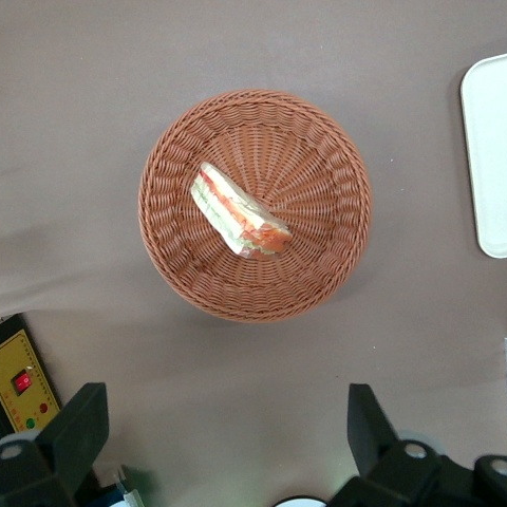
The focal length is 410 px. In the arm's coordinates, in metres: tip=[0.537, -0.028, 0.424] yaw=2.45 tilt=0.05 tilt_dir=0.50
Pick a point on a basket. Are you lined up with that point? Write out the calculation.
Basket: pixel (326, 243)
Where the gripper would land: (253, 249)
Gap right in the picture ≈ 0.096 m
Gap up in the picture ≈ -0.013 m
Picture right, in the arm's axes = (cos(yaw), sin(yaw)) = (cos(2.45), sin(2.45)) = (-0.770, 0.638)
Picture up, in the arm's axes = (-sin(yaw), cos(yaw)) = (-0.638, -0.770)
Move = gap right × picture right + gap up × picture up = 0.096 × (-0.770, 0.638) + (-0.013) × (-0.638, -0.770) = (-0.066, 0.071) m
Goal = tip + move = (0.537, -0.028) + (-0.066, 0.071) = (0.471, 0.043) m
Length of the move = √((-0.066)² + 0.071²) = 0.097 m
Lined up (within 0.02 m)? 0.097 ≥ 0.02, so no
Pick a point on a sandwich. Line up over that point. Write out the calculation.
Sandwich: pixel (237, 211)
Where the gripper would land: (253, 249)
Gap right in the picture ≈ -0.019 m
Gap up in the picture ≈ 0.040 m
Picture right, in the arm's axes = (cos(yaw), sin(yaw)) = (cos(2.45), sin(2.45)) = (-0.770, 0.638)
Picture up, in the arm's axes = (-sin(yaw), cos(yaw)) = (-0.638, -0.770)
Move = gap right × picture right + gap up × picture up = -0.019 × (-0.770, 0.638) + 0.040 × (-0.638, -0.770) = (-0.011, -0.043) m
Goal = tip + move = (0.537, -0.028) + (-0.011, -0.043) = (0.526, -0.071) m
Length of the move = √((-0.011)² + (-0.043)²) = 0.044 m
Already lined up (within 0.02 m)? 0.044 ≥ 0.02, so no
